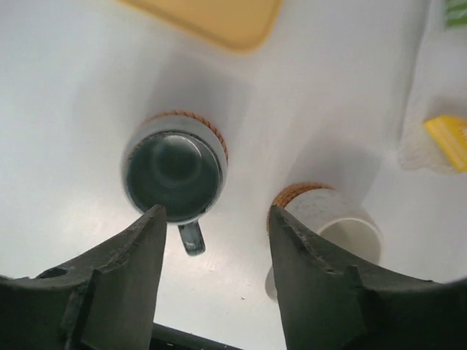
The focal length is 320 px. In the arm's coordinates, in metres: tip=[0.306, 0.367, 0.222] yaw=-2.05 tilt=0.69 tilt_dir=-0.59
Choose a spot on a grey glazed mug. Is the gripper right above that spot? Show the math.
Grey glazed mug: at (174, 160)
Where the gripper would land: (206, 168)
Offset right in the picture ≈ -0.026 m
Offset up in the picture ≈ 0.006 m
Picture right, in the arm's axes = (cos(yaw), sin(yaw)) = (cos(-2.05), sin(-2.05)) = (-0.461, -0.887)
Picture up, in the arm's axes = (-sin(yaw), cos(yaw)) = (0.887, -0.461)
Move = offset right × picture right + offset up × picture up = -0.026 × (-0.461, -0.887) + 0.006 × (0.887, -0.461) = (0.017, 0.020) m
New position = tip + move = (0.306, 0.367) + (0.017, 0.020) = (0.323, 0.387) m
Distance to move = √(0.017² + 0.020²) = 0.026 m
Lined up (within 0.02 m)? 0.026 ≥ 0.02, so no
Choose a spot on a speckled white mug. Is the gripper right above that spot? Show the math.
Speckled white mug: at (331, 215)
Where the gripper would land: (206, 168)
Offset right in the picture ≈ 0.112 m
Offset up in the picture ≈ -0.047 m
Picture right, in the arm's axes = (cos(yaw), sin(yaw)) = (cos(-2.05), sin(-2.05)) = (-0.461, -0.887)
Picture up, in the arm's axes = (-sin(yaw), cos(yaw)) = (0.887, -0.461)
Move = offset right × picture right + offset up × picture up = 0.112 × (-0.461, -0.887) + (-0.047) × (0.887, -0.461) = (-0.093, -0.078) m
New position = tip + move = (0.306, 0.367) + (-0.093, -0.078) = (0.213, 0.289) m
Distance to move = √((-0.093)² + (-0.078)²) = 0.121 m
Lined up (within 0.02 m)? 0.121 ≥ 0.02, so no
